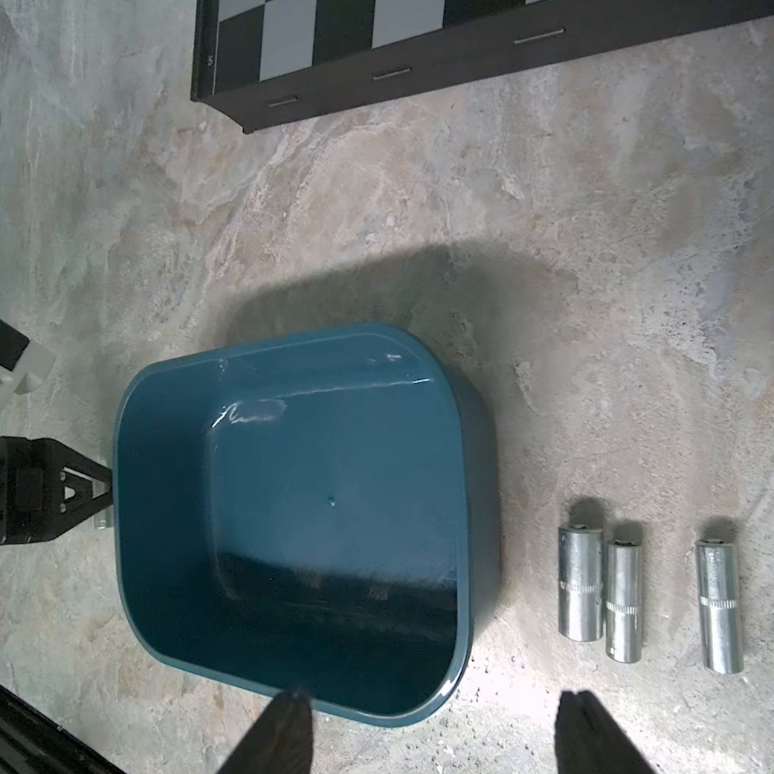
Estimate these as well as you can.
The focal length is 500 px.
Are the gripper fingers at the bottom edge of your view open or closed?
They are open
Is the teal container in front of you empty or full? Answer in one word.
Empty
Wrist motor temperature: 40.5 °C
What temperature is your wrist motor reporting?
40.5 °C
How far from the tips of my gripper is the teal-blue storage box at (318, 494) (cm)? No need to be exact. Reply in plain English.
Measured at the fingertips, my distance to the teal-blue storage box at (318, 494) is 22 cm.
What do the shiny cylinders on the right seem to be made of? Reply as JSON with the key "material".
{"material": "metal"}
